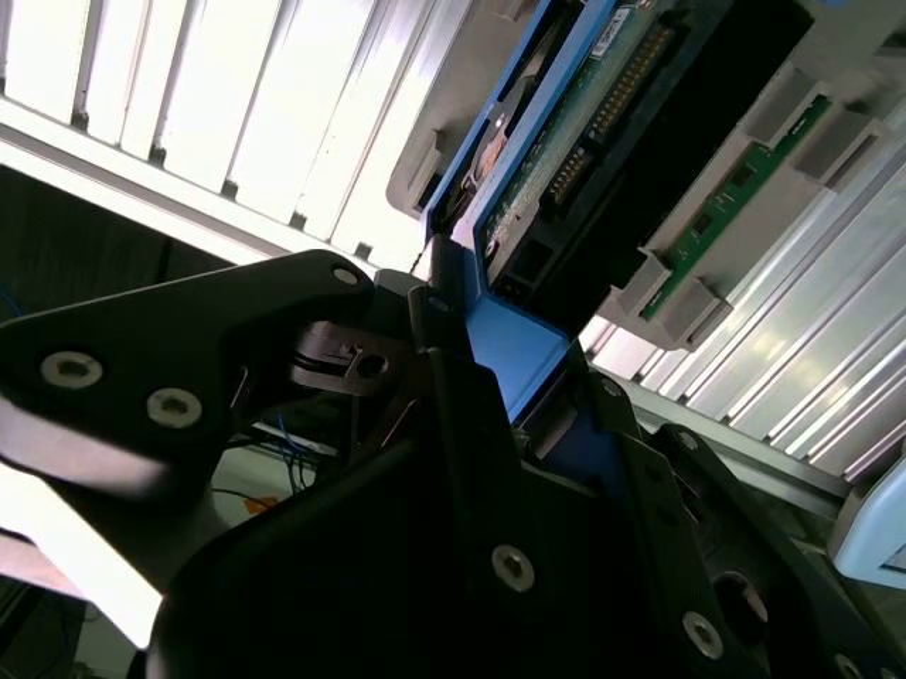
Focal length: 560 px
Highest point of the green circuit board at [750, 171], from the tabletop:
27 mm
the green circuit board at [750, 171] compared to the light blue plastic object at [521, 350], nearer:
The light blue plastic object
